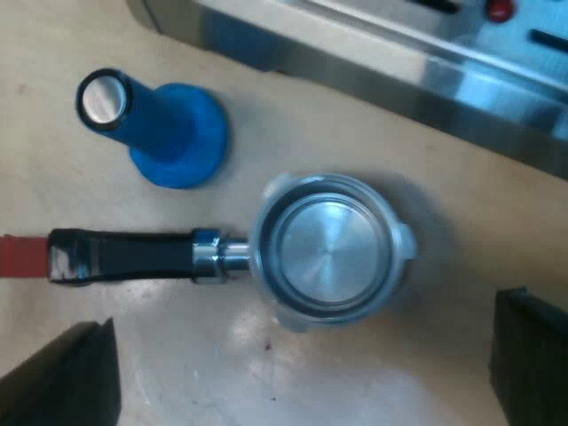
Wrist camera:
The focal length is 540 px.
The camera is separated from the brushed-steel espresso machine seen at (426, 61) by 18.9 centimeters.
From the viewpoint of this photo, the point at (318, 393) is 24.1 centimeters away.
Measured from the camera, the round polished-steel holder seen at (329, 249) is 22.6 centimeters away.
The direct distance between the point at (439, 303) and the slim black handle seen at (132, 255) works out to 13.5 centimeters.
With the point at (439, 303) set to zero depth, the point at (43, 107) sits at 5.7 centimeters.
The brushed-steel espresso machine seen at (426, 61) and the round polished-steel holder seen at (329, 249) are 8.3 centimeters apart.
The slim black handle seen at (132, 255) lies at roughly 24.1 centimeters from the camera.
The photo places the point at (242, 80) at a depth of 26.3 centimeters.
